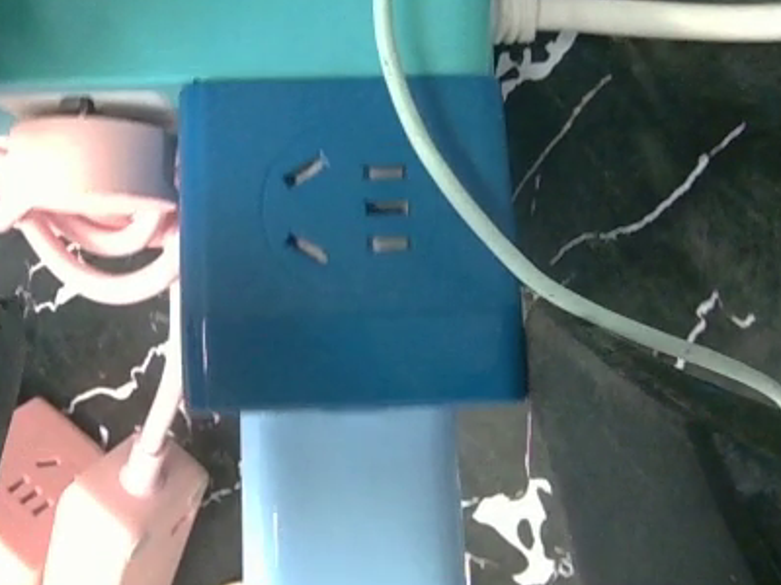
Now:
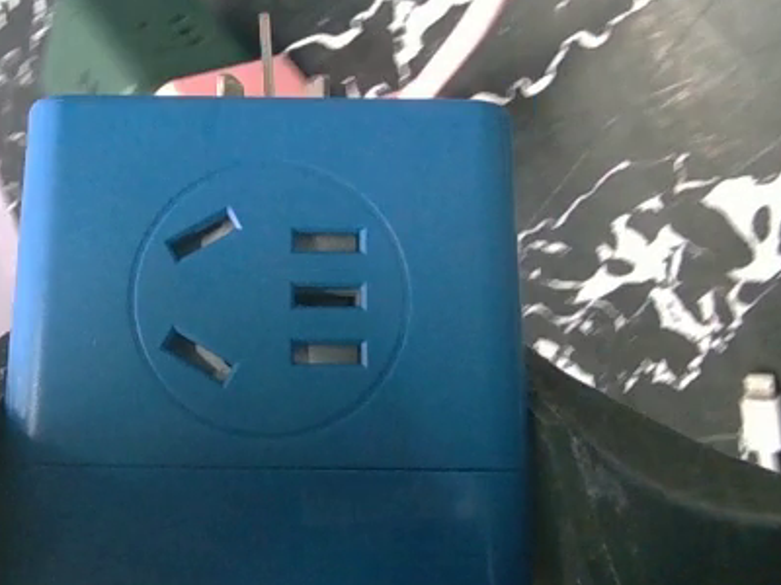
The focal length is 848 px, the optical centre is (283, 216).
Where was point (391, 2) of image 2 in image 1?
[161, 356]
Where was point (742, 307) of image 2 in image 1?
out of view
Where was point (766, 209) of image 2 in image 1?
[525, 521]
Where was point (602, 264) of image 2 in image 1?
hidden
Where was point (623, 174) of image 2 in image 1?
hidden
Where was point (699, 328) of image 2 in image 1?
out of view
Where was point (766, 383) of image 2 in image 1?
out of view
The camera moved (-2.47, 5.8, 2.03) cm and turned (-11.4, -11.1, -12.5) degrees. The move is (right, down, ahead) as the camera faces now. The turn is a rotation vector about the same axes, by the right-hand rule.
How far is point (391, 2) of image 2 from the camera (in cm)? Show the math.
In image 1: (161, 356)
Lens distortion: small
Without the rotation = (161, 356) rotated by (11.4, 11.1, 12.5) degrees = (317, 175)
Parallax in y = 175 - 2 = 173 px
Pixels from centre = 175 - 216 = -41 px
Depth = (focal length * move down - pixels from centre * move ahead) / parallax = (848 * 5.8 - (-41) * 2.03) / 173 = (4918.4 - (-83.23)) / 173 = 5001.63 / 173 = 28.9 cm
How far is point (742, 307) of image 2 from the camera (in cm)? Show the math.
In image 1: out of view, so can't triangulate
Estimated depth ~ 22.2 cm
